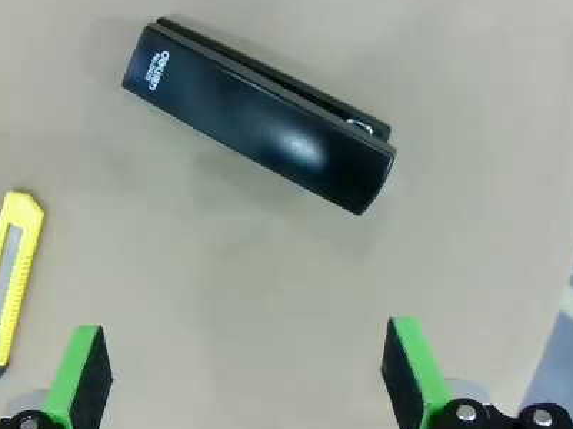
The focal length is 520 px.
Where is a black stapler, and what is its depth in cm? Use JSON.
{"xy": [300, 132], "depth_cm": 18.7}
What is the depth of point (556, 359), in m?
1.31
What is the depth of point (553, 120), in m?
0.23
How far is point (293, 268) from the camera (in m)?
0.27
